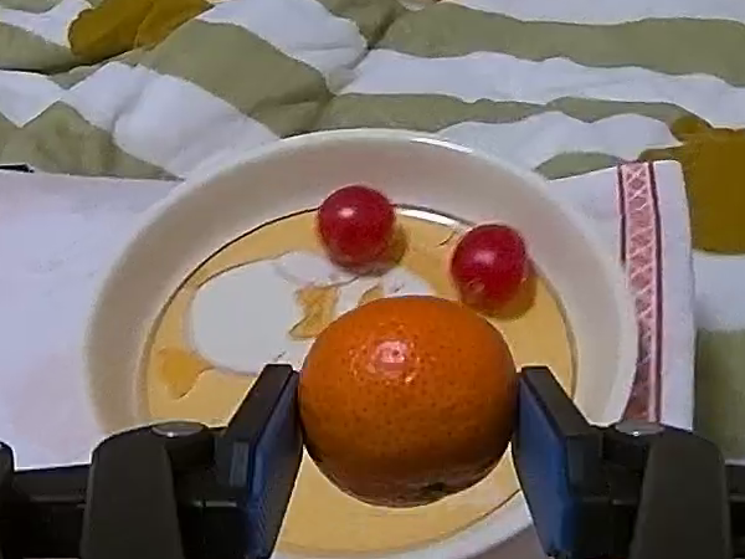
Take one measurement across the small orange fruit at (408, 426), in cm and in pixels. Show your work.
True size ≈ 3.1 cm
Edge pixels: (401, 297), (413, 505)
Apparent size = √((413 − 401)² + (505 − 297)²) = 208 px
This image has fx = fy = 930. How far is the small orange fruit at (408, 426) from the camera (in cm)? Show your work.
Distance = focal length × true size ÷ apparent size = 930 × 3.1 ÷ 208 = 13.9 cm
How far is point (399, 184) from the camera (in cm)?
39.4
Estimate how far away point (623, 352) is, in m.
0.306
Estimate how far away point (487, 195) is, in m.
0.379
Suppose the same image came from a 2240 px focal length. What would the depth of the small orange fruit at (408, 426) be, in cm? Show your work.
Distance = focal length × true size ÷ apparent size = 2240 × 3.1 ÷ 208 = 33.4 cm
